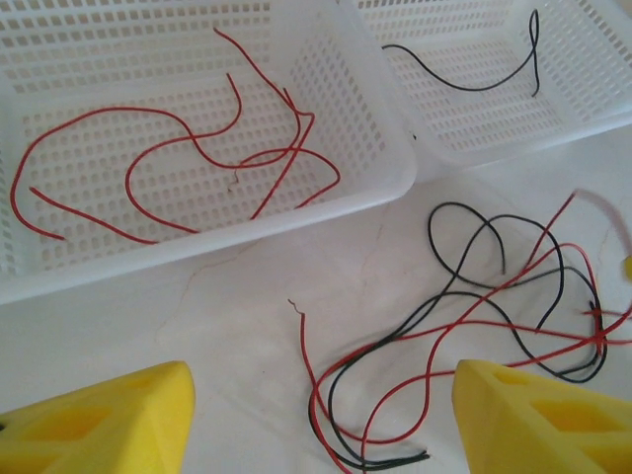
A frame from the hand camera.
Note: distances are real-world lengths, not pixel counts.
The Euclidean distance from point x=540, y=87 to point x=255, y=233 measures 0.487 meters.
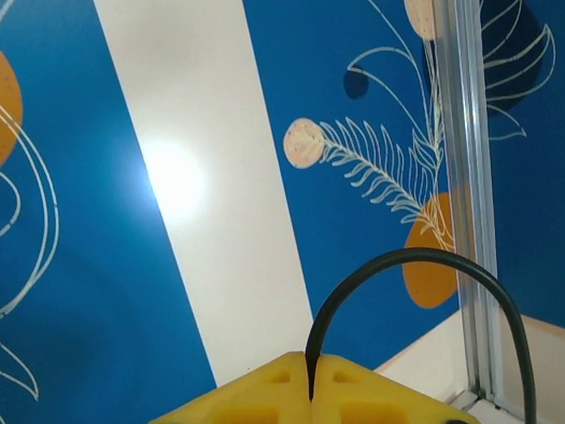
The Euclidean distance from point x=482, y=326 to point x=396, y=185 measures 0.275 meters.
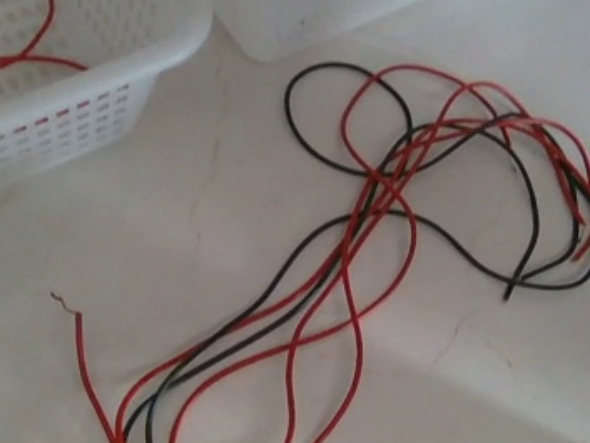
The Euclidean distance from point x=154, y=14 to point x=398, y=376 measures 0.229 meters.
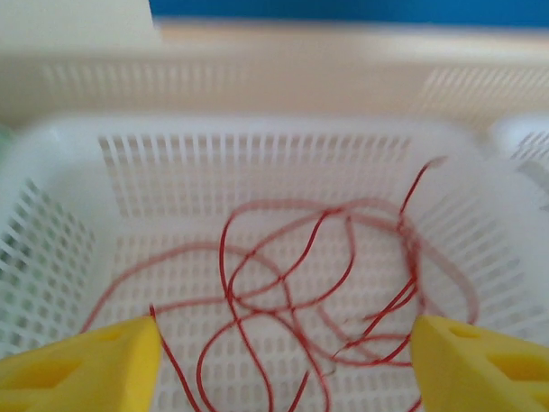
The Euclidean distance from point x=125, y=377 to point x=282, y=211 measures 0.260 meters.
